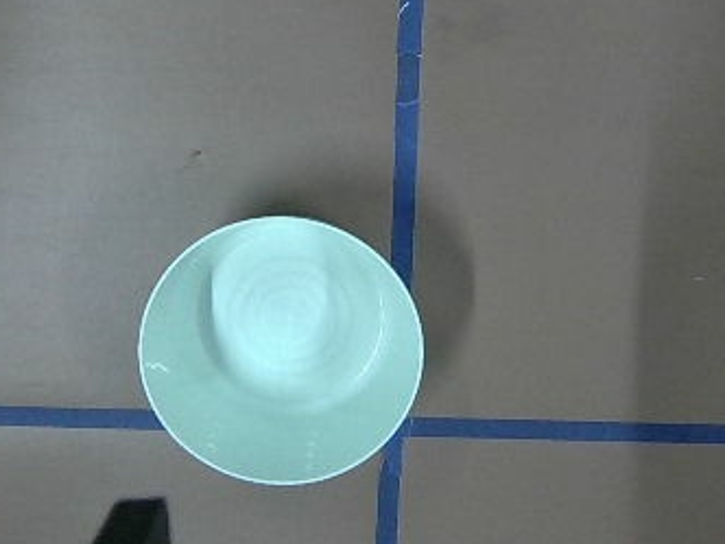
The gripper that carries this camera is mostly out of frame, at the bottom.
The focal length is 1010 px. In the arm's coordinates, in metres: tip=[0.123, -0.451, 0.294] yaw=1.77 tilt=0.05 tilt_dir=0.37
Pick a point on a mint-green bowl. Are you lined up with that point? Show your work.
Mint-green bowl: pixel (278, 348)
Spot straight below the gripper: (421, 187)
Error right in the picture ≈ -0.066 m
Error up in the picture ≈ -0.074 m
Picture right, in the arm's axes = (cos(yaw), sin(yaw)) = (cos(1.77), sin(1.77)) = (-0.198, 0.980)
Picture up, in the arm's axes = (-sin(yaw), cos(yaw)) = (-0.980, -0.198)
Move = error right × picture right + error up × picture up = -0.066 × (-0.198, 0.980) + (-0.074) × (-0.980, -0.198) = (0.086, -0.050) m
New position = tip + move = (0.123, -0.451) + (0.086, -0.050) = (0.209, -0.501) m
Distance to move = √(0.086² + (-0.050)²) = 0.099 m
Lined up (within 0.02 m)? 0.099 ≥ 0.02, so no
